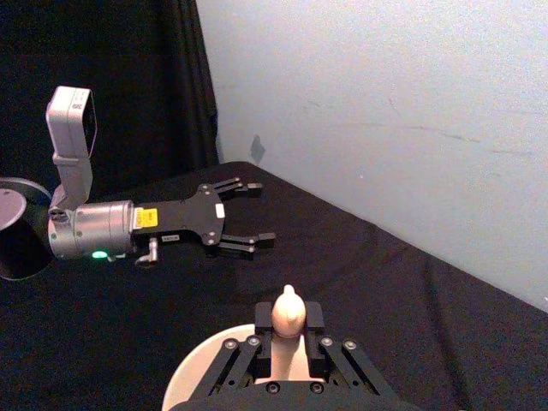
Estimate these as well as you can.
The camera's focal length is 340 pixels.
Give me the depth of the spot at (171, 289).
45.9cm.
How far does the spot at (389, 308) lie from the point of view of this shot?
40.2cm.
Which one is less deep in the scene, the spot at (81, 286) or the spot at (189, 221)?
The spot at (189, 221).
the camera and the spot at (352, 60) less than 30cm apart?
No.
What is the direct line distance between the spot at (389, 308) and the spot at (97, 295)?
38.1cm.
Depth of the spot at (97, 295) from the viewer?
45.4cm.
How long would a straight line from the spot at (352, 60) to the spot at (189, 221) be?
34.8cm.
